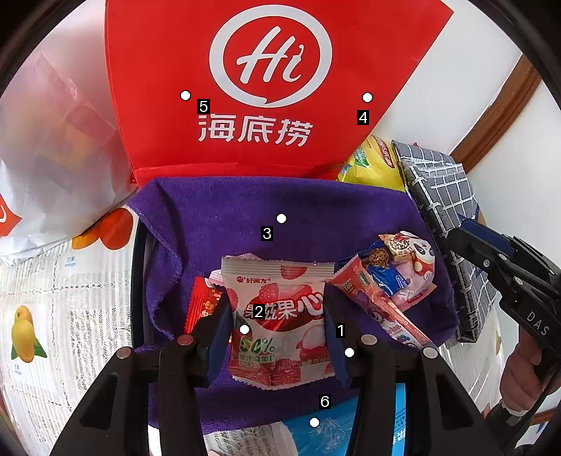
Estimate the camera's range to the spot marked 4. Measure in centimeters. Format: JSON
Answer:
{"result_cm": 13.8}
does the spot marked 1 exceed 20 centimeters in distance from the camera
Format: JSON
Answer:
{"result": false}
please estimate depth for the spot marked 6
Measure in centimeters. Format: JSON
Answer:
{"result_cm": 10.1}
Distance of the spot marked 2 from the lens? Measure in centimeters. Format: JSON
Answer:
{"result_cm": 10.2}
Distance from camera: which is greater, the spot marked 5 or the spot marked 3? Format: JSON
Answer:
{"result": "spot marked 3"}
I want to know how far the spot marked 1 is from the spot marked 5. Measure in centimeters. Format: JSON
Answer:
{"result_cm": 17.6}
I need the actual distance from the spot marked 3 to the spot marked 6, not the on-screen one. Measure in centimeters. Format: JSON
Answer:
{"result_cm": 18.8}
